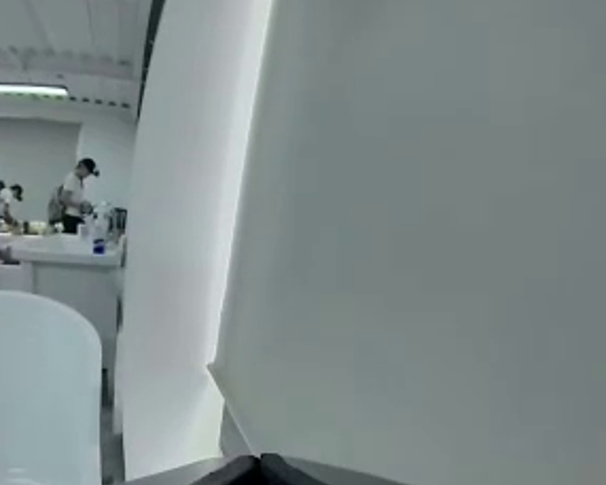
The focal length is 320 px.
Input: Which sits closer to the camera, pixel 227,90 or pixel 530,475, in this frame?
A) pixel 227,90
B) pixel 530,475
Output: B) pixel 530,475
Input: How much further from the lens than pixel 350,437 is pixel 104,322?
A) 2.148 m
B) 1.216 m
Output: B) 1.216 m
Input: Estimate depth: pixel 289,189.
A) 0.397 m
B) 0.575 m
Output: A) 0.397 m
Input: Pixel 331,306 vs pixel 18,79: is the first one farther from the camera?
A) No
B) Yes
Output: A) No
